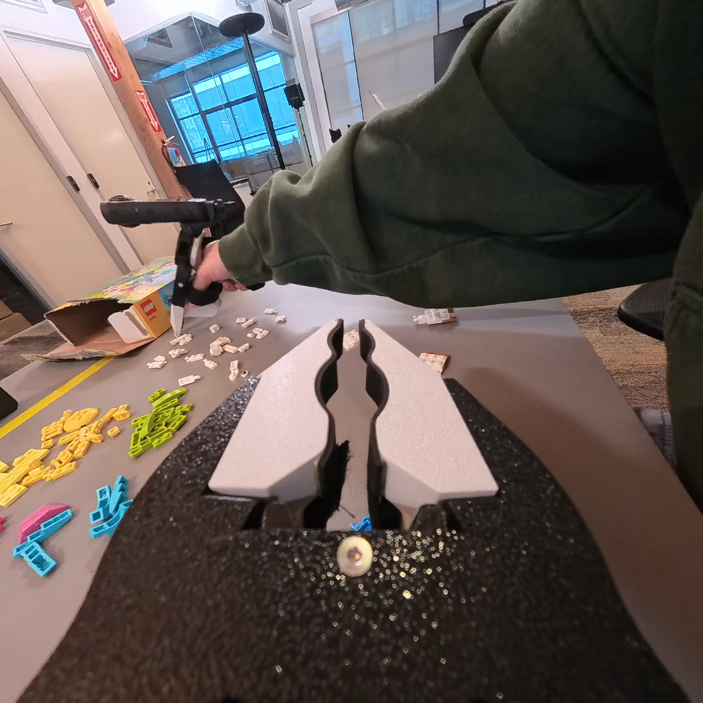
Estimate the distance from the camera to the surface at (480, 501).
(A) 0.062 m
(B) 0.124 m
(A) 0.062 m

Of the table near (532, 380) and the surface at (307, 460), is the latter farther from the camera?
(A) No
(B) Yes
(A) No

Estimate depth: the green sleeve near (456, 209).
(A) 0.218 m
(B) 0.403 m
(A) 0.218 m

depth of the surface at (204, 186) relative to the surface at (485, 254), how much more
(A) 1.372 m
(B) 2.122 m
(B) 2.122 m

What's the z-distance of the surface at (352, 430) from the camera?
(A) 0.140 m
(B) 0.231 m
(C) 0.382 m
(B) 0.231 m

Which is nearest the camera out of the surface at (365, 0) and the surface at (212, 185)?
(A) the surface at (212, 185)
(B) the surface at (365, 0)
(A) the surface at (212, 185)

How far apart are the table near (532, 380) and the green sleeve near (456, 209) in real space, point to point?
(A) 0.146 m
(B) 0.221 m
(A) 0.146 m

